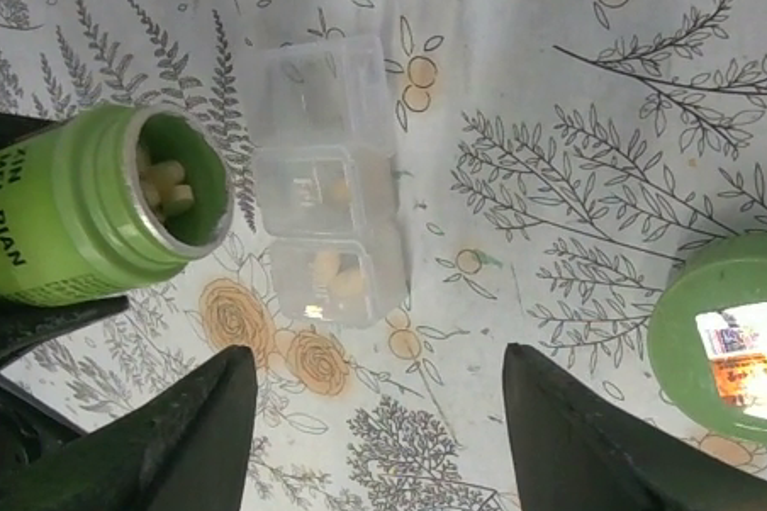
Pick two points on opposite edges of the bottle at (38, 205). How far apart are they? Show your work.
True size ≈ 4.3 cm
Opposite edges: (14, 145), (77, 301)
Size in the image = √((77 - 14)² + (301 - 145)²) = 168 px
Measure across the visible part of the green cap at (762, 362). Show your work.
True size ≈ 5.1 cm
Opposite edges: (762, 235), (762, 442)
Size in the image = 442 - 235 = 207 px
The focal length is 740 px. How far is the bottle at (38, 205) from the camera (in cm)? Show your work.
Depth = focal length · true size / size in the image = 740 · 4.3 / 168 = 18.9 cm
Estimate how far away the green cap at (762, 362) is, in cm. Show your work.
Depth = focal length · true size / size in the image = 740 · 5.1 / 207 = 18.2 cm
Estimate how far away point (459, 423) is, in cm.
25.2
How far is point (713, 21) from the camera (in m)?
0.17
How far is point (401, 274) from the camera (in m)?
0.24
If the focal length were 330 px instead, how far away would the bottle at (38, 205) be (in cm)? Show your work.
Depth = focal length · true size / size in the image = 330 · 4.3 / 168 = 8.4 cm
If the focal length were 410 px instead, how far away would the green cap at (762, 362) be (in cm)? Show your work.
Depth = focal length · true size / size in the image = 410 · 5.1 / 207 = 10.1 cm
